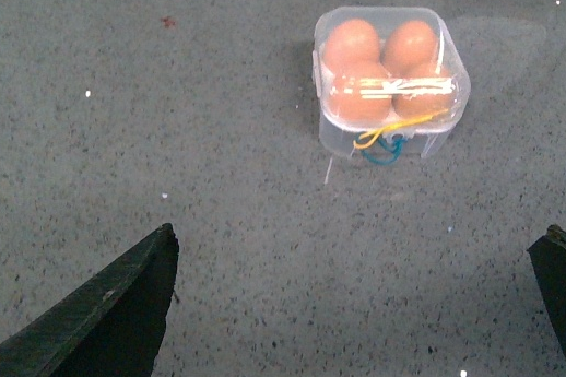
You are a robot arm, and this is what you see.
Projected onto the approach axis, the distance from the fingertips to the box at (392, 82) comes to 18 cm.
Projected onto the approach axis, the distance from the fingertips to the egg at (411, 45) comes to 22 cm.
The left-right offset of the egg at (411, 45) with respect to the end effector is 6 cm right.
Laterally, the box lies away from the gripper tips by 4 cm right.
